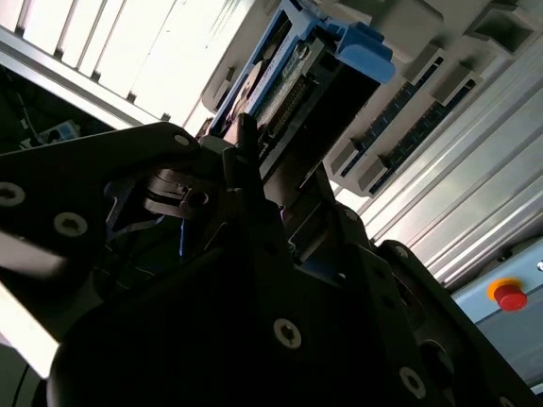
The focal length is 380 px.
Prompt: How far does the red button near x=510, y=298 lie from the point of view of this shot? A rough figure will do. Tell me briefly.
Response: 40 cm, roughly.

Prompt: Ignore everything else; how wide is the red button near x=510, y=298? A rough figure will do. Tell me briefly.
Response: Probably around 3 cm.

